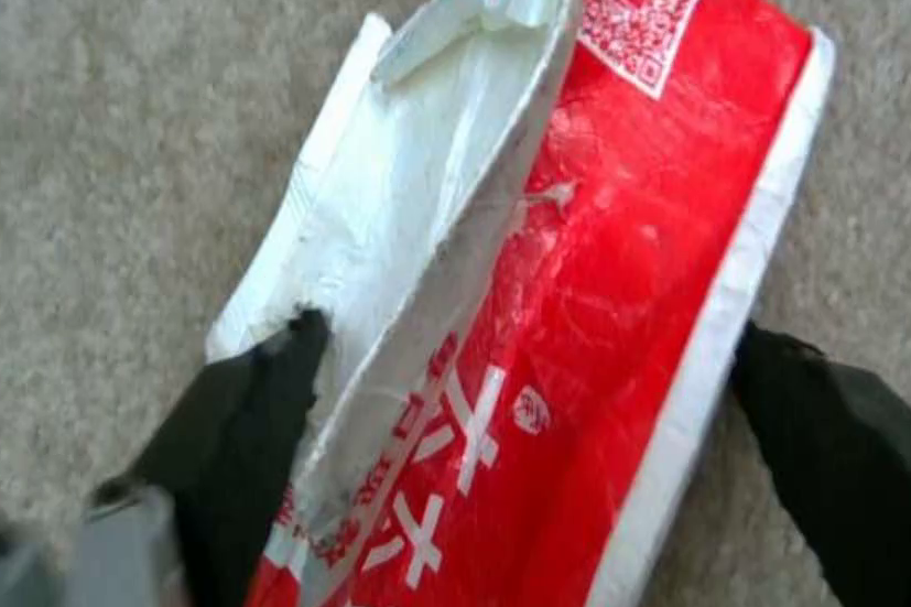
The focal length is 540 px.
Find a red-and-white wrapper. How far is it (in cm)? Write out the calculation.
Position in the image: (565, 340)
Endpoints: (263, 242), (712, 409)
Apparent size = sqrt((712 - 263)**2 + (409 - 242)**2) = 479 px
Physical size ~ 9.3 cm
Depth = focal length * physical size / apparent size = 540 * 9.3 / 479 = 10.5 cm
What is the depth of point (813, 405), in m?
0.09
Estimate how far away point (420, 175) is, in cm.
10.6
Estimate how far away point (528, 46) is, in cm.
9.9
